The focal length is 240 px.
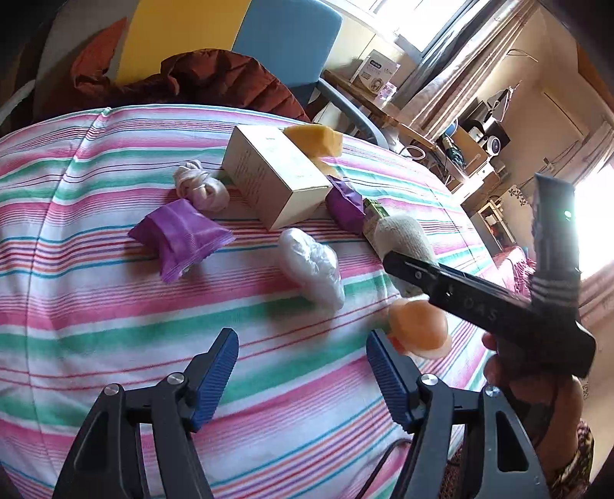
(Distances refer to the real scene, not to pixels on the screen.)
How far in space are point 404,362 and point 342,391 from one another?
0.275 ft

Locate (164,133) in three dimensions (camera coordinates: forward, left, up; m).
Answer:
(0.204, 0.157, 0.153)

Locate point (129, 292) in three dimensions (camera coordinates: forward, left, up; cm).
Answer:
(11.9, 10.9, -1.6)

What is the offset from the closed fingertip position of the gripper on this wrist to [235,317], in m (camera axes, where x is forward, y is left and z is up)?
(0.017, 0.043, 0.002)

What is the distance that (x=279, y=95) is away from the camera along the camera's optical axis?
41.2 centimetres

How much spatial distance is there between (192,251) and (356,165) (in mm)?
323

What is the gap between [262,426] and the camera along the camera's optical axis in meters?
0.12

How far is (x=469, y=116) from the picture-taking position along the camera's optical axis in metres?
1.49

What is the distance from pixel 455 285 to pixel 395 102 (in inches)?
66.13

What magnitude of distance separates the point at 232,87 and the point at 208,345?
491 millimetres

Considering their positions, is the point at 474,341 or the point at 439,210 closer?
the point at 474,341

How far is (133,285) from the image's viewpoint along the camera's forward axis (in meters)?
0.12

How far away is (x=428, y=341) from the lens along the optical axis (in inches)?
6.92

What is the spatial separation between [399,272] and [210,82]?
49.8 cm

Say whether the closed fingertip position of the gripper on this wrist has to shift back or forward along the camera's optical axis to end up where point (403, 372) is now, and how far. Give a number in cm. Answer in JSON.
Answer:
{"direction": "back", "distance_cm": 5.2}

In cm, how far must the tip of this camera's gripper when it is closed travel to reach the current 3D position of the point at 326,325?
5.1

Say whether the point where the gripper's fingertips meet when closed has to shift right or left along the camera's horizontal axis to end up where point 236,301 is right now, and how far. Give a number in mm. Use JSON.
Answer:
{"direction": "left", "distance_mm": 44}

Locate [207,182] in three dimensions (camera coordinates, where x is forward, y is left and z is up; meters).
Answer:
(0.159, 0.071, 0.064)

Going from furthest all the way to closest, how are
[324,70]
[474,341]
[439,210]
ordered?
[324,70], [439,210], [474,341]

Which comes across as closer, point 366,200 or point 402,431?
point 402,431

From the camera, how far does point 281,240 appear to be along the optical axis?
157mm

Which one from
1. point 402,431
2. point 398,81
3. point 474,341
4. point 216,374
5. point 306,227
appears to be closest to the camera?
point 216,374

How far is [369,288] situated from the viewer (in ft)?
0.73

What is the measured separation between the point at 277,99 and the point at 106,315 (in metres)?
0.51

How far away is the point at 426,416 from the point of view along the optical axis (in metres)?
0.06

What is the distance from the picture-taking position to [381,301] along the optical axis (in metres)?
0.22

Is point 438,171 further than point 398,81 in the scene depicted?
Yes
